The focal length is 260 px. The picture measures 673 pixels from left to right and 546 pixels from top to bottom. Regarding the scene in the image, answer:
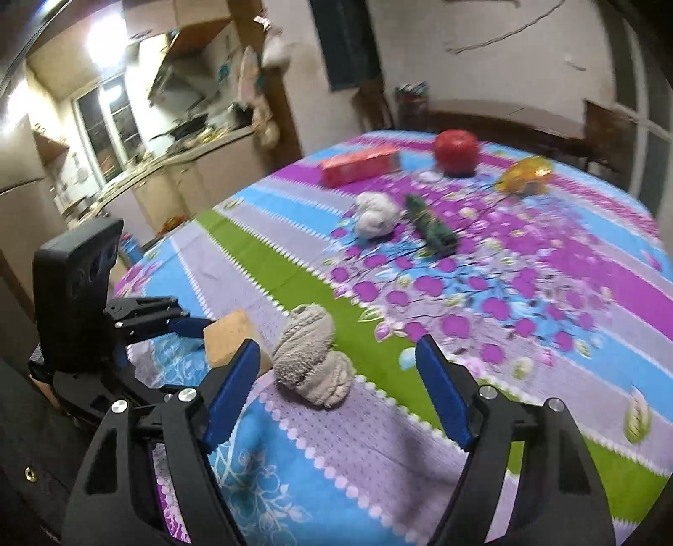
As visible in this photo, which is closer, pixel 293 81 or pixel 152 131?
pixel 293 81

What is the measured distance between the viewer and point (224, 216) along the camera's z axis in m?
0.403

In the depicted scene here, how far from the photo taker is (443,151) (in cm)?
34.7

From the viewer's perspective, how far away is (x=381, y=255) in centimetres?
24.0

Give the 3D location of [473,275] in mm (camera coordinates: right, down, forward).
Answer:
(114, -2, 197)

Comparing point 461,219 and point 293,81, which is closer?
point 461,219

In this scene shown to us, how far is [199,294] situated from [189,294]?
0.017 metres

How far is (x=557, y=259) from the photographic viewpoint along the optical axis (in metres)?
0.186

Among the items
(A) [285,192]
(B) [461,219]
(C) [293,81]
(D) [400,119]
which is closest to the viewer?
(B) [461,219]

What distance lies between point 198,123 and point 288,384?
2.250m

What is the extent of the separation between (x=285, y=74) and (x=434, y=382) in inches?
63.84

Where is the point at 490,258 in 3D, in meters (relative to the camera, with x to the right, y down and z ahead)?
(0.140, -0.018, 0.208)

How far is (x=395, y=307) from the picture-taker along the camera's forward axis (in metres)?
0.191

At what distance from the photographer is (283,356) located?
138 mm

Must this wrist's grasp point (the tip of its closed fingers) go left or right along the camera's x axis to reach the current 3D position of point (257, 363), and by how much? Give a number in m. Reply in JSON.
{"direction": "left", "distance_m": 0.039}

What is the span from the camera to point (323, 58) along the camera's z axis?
122.8 cm

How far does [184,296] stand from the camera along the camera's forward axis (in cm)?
25.7

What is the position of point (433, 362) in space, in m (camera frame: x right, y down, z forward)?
(0.038, 0.033, 0.093)

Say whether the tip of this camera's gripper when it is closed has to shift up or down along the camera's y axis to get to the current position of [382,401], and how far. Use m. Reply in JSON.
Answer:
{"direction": "down", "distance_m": 0.037}

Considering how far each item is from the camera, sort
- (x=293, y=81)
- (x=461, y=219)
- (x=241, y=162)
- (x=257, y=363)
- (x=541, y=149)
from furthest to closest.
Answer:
1. (x=241, y=162)
2. (x=293, y=81)
3. (x=541, y=149)
4. (x=461, y=219)
5. (x=257, y=363)

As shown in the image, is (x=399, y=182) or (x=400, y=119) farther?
(x=400, y=119)

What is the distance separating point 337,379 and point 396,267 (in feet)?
0.394

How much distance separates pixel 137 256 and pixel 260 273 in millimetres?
2252

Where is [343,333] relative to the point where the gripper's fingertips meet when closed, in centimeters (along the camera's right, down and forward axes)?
(0.2, 0.3, 5.4)

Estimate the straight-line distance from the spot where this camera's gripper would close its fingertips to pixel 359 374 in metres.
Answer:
0.039

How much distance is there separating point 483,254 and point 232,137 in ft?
5.279

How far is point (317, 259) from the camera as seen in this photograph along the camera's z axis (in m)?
0.253
